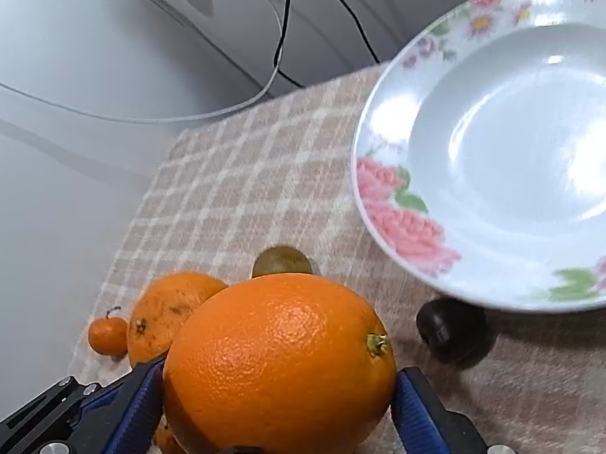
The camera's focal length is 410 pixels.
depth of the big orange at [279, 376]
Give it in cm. Approximately 9.5 centimeters.
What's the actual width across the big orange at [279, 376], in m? Approximately 0.063 meters.
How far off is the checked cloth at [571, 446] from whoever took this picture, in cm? Approximately 9.5 centimeters.
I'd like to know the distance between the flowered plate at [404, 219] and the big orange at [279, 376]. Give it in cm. Approximately 8.8 centimeters.
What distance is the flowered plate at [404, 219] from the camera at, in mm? Approximately 154 millimeters.
